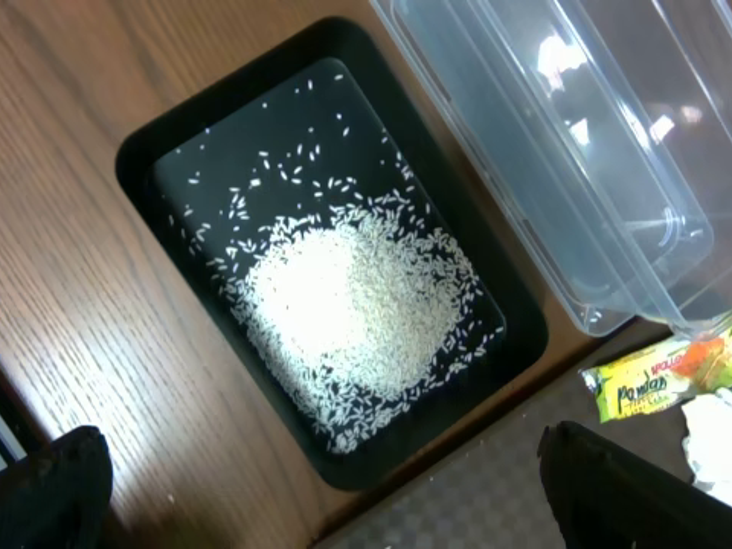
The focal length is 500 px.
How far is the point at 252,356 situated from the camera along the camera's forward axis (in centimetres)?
34.1

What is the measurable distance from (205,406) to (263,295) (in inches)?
3.42

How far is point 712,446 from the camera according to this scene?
15.69 inches

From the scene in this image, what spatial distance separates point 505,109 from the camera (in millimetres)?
321

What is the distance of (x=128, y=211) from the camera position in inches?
12.67

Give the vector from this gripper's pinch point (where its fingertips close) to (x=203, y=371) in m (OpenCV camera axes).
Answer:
(-0.103, 0.033, 0.239)

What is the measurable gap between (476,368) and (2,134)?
1.205ft

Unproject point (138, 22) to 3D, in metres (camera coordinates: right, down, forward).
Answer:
(-0.155, -0.172, 0.322)

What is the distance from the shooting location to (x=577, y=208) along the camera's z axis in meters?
0.32

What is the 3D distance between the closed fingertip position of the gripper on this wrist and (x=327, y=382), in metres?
0.26

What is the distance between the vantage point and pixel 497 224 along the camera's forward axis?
383 millimetres

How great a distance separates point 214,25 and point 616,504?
0.36m

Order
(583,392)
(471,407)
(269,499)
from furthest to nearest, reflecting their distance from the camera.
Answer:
1. (583,392)
2. (471,407)
3. (269,499)

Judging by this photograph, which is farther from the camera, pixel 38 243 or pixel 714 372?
pixel 714 372

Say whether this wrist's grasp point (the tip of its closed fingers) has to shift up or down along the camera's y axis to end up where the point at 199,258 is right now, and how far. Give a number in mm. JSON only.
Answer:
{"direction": "up", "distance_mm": 45}

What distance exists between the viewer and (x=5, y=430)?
28.9 centimetres

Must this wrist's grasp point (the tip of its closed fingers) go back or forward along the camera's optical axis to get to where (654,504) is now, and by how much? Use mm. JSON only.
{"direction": "back", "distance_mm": 27}

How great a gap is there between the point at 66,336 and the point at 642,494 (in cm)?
34.0

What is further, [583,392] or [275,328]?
[583,392]

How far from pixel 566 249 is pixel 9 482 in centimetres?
35.5

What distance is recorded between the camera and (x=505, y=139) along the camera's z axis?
1.127ft

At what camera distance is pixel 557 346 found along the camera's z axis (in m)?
0.39

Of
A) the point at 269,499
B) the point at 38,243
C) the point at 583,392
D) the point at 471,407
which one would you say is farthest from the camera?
the point at 583,392

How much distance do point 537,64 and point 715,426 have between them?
30.7 cm

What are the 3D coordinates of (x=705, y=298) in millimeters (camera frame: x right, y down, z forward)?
(211, 15, 326)

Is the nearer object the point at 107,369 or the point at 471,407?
the point at 107,369

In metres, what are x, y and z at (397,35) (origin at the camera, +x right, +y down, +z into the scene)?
(0.022, -0.173, 0.361)
